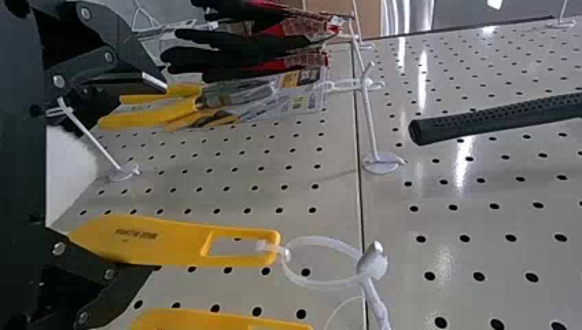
Question: In terms of distance from the camera, does the spot at pixel [122, 123] exceed the peg at [374, 264]? (yes/no)
Answer: yes

Question: Please report the distance between the lens and the spot at pixel [227, 245].
Answer: 239 millimetres

Question: Okay, the spot at pixel [309, 215] versus the spot at pixel [346, 267]: which one's closer to the camera?
Answer: the spot at pixel [346, 267]

Question: How far from the camera would you say the spot at pixel [435, 217] is?
Answer: 225 millimetres

Question: depth from camera for the spot at pixel [475, 178]
Answer: 250 millimetres

Question: Guess how far the spot at pixel [347, 241] is from the lens.
Answer: 224 millimetres

Question: Not the pixel distance, the real one: how far is the peg at [374, 264] from the spot at pixel [122, 123]?
Answer: 249 millimetres

